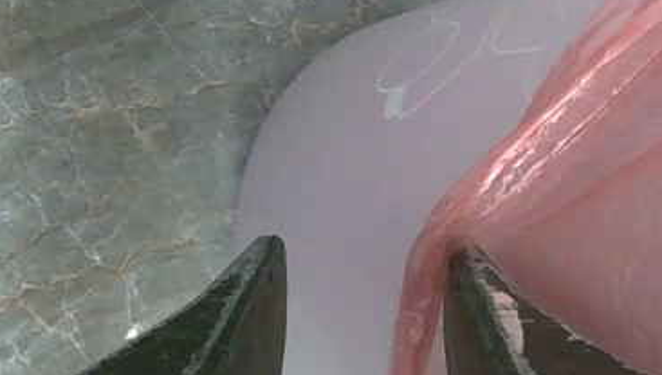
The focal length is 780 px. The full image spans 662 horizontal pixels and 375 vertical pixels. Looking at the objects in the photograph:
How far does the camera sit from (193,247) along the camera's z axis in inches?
12.18

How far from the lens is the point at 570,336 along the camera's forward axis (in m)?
0.093

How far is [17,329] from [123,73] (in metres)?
0.099

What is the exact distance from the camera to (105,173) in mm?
292

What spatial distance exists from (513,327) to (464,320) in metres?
0.014

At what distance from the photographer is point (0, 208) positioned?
0.277 metres

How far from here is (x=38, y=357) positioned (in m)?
0.287

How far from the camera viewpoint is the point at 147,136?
297 millimetres

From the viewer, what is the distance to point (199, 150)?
30.7cm

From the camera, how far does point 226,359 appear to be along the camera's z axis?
90mm

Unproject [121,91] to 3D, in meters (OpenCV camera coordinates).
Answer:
(-0.077, -0.036, 0.291)

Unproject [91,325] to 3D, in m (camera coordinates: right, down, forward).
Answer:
(-0.088, 0.051, 0.295)

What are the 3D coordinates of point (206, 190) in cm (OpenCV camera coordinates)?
(-4.8, 0.1, 31.0)

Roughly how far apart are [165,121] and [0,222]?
6.8 centimetres

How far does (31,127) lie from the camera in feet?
0.915
